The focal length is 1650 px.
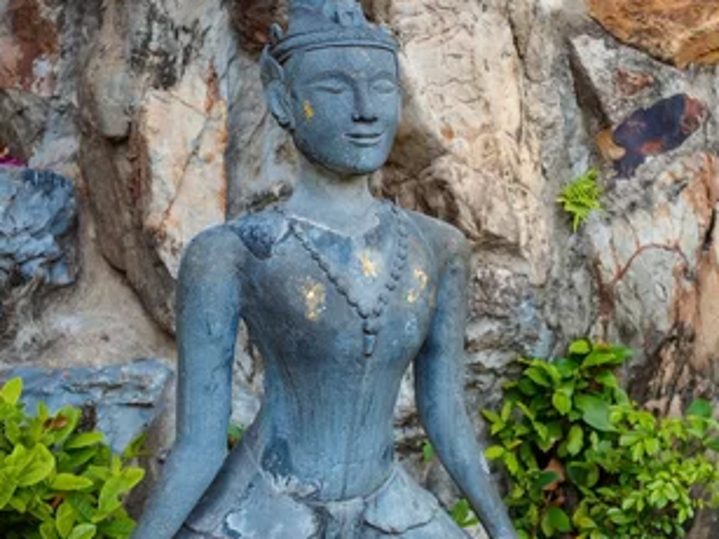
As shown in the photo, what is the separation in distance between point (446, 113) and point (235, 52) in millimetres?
586

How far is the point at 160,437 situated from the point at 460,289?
3.84ft

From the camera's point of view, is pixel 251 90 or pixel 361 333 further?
pixel 251 90

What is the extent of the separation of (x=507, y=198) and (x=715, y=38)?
2.49ft

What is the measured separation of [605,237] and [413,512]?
1322mm

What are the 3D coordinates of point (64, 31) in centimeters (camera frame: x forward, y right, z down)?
(484, -85, -68)

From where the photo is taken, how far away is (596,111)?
429 cm

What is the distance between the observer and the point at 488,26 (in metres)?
4.11

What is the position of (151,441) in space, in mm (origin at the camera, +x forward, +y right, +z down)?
(4080, -512, 424)

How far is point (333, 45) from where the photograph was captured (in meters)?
3.01

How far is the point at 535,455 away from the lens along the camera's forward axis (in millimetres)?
4193

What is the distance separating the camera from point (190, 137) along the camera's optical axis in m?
4.19

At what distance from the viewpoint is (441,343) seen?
10.6 ft

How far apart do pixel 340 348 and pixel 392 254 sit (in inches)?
8.0

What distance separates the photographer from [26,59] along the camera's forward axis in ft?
16.0

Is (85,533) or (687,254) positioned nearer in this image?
(85,533)

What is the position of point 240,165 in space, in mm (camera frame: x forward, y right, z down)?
(4181, -299, -261)

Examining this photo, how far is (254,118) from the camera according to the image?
418 centimetres

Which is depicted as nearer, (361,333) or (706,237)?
(361,333)

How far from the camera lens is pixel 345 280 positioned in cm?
301

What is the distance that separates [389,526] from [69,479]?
0.71 metres
